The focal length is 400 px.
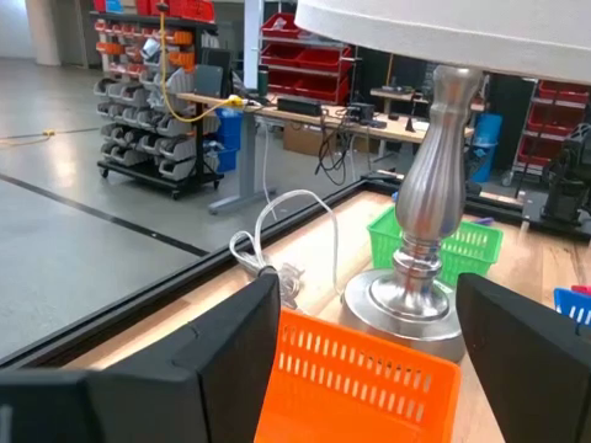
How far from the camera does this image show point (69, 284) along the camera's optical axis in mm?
1759

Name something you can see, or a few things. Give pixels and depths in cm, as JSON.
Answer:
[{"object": "silver lamp stem", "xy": [434, 198], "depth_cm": 31.8}]

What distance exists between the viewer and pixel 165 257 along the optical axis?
2.014 meters

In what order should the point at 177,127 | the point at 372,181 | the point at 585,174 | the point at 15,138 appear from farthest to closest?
the point at 15,138, the point at 177,127, the point at 372,181, the point at 585,174

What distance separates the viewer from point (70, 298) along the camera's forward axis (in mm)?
1668

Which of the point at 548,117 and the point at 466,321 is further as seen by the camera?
the point at 548,117

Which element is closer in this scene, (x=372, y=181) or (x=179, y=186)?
(x=372, y=181)

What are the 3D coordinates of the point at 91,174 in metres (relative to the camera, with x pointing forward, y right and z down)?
(3.052, -1.472, -0.344)

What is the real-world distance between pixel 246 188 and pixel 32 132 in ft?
7.090

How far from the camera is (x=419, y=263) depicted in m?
0.349

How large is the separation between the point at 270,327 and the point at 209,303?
12.96 inches

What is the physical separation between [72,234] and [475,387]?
2262mm

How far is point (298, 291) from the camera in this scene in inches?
17.39

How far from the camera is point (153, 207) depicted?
100.98 inches

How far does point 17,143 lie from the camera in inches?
138.66

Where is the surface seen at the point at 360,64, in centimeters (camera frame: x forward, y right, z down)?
(480.1, 79.3, -190.7)

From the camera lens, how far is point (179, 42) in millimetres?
2422

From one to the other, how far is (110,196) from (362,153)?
1882 millimetres
